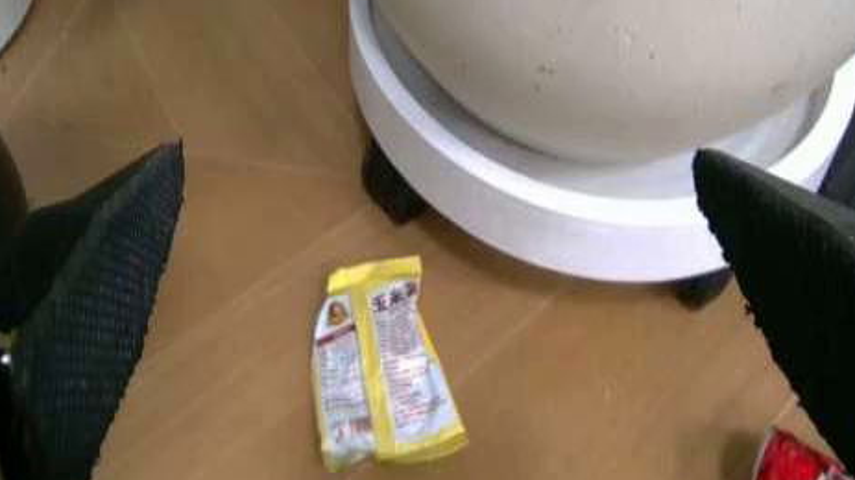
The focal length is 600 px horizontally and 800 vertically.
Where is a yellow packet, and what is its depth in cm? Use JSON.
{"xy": [386, 407], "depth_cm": 45.8}
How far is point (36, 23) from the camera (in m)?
0.76
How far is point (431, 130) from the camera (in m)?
0.48
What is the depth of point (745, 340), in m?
0.50
